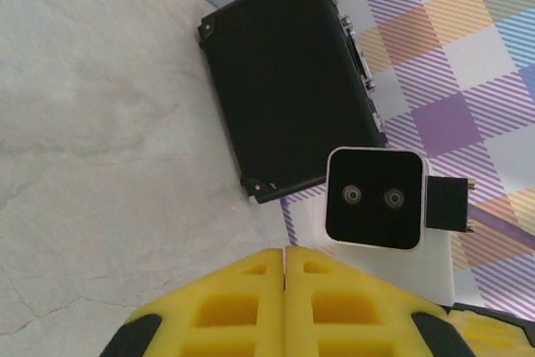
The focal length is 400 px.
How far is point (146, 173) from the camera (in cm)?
41.8
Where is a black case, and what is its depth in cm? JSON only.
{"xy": [281, 53], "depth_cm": 55.8}
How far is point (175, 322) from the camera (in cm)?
6.1
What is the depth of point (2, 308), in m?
0.254
